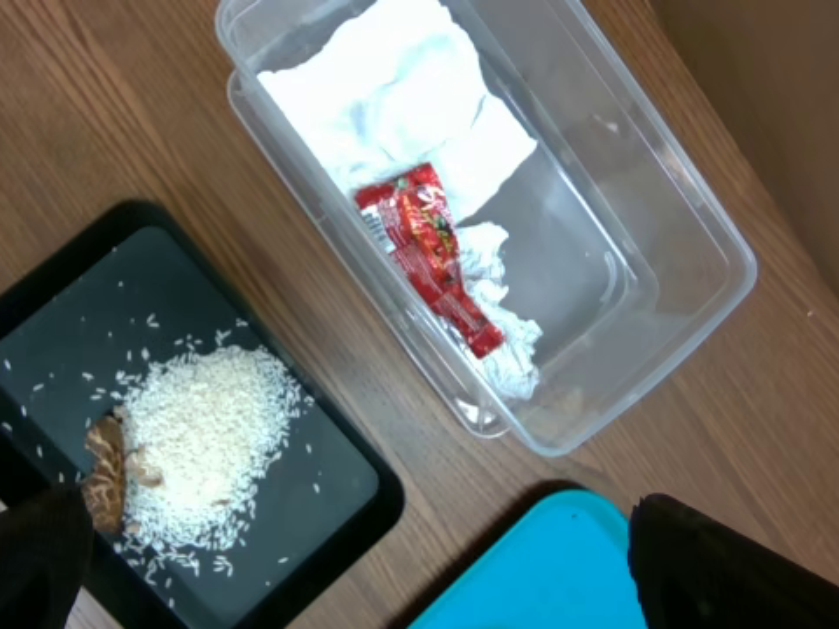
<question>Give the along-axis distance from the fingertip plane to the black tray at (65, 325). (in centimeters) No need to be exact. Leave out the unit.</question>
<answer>26</answer>
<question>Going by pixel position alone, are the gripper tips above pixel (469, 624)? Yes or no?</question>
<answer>Yes.</answer>
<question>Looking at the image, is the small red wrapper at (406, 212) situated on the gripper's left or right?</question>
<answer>right</answer>
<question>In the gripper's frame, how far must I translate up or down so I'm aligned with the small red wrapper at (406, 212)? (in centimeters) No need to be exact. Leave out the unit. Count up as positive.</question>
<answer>-3</answer>
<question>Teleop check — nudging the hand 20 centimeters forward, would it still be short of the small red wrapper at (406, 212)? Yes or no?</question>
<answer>Yes.</answer>
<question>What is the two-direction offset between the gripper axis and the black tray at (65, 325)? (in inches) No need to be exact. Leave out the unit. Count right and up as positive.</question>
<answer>(-8, -4)</answer>
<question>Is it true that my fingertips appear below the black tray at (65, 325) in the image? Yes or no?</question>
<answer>Yes.</answer>
